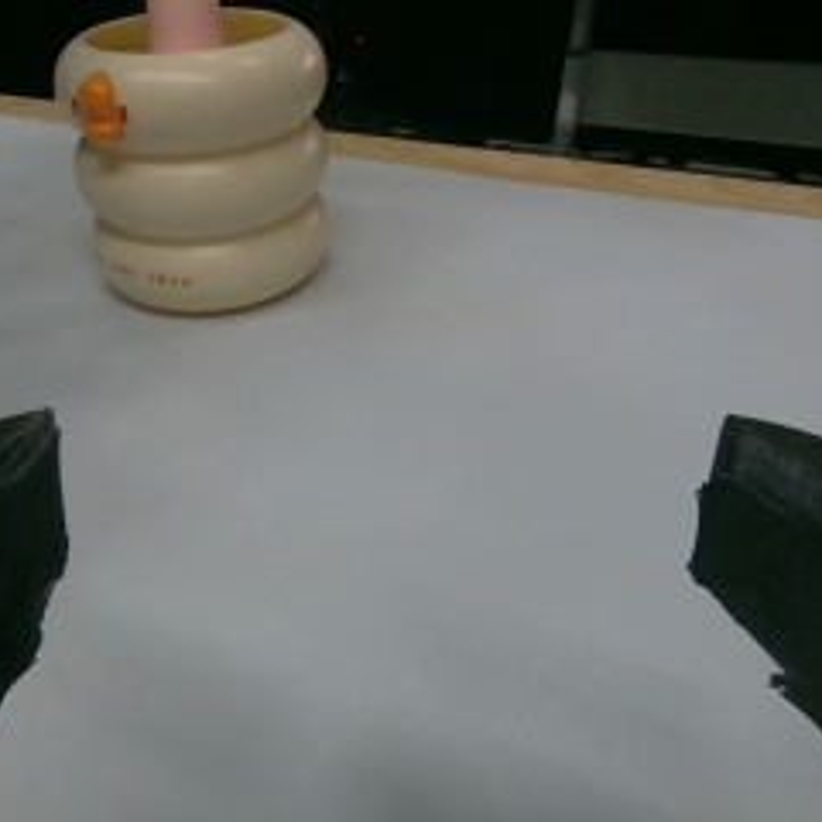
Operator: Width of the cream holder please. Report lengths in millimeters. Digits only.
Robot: 96
